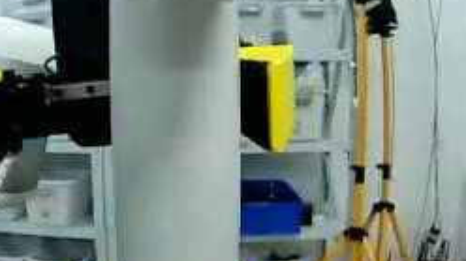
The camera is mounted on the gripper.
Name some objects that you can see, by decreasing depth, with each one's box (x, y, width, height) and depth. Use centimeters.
- white storage bin: [26, 171, 64, 54]; 182.2 cm
- white storage bin: [237, 2, 37, 43]; 178.1 cm
- white storage bin: [280, 2, 62, 56]; 175.2 cm
- blue plastic bin: [241, 178, 63, 57]; 167.4 cm

